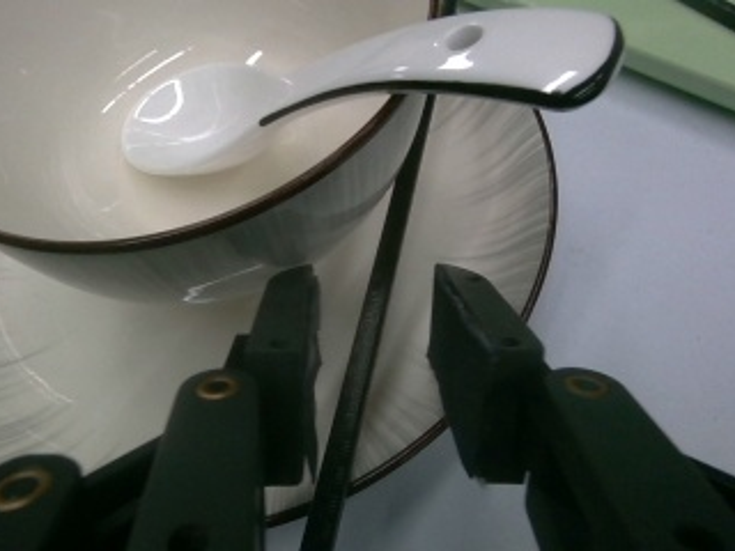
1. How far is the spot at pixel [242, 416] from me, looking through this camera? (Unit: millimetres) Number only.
63
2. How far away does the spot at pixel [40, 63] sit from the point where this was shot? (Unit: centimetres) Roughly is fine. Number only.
13
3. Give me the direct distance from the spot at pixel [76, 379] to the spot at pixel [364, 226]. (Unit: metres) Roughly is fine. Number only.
0.09
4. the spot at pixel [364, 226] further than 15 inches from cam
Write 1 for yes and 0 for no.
0
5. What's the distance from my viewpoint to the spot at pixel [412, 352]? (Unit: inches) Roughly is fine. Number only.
5
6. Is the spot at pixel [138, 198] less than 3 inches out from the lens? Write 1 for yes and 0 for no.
0
